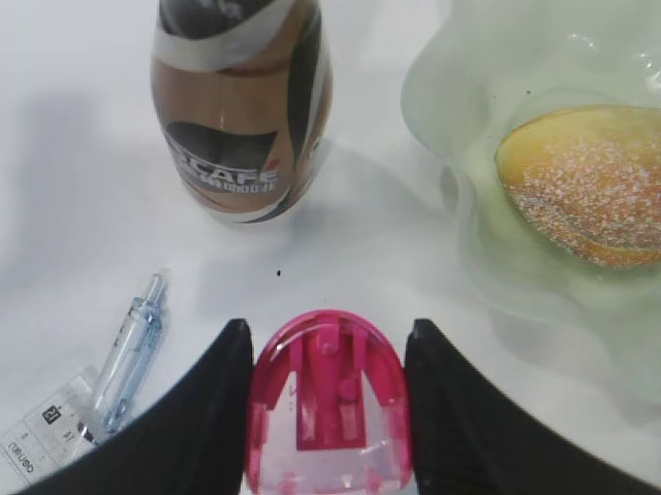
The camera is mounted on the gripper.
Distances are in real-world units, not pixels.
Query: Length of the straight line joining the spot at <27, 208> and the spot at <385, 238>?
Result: 0.156 metres
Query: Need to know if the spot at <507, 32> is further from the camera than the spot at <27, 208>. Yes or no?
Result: yes
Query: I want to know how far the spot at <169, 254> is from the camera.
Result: 0.219 metres
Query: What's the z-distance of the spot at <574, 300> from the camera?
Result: 0.237 metres
